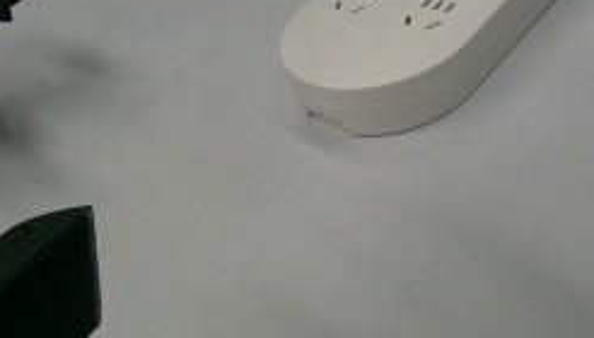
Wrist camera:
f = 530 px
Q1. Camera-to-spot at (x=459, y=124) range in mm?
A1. Maybe 233 mm.

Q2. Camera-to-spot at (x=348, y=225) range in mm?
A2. Maybe 216 mm.

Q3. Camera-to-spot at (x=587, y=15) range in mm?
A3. Maybe 253 mm.

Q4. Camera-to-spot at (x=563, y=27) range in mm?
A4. Maybe 254 mm.

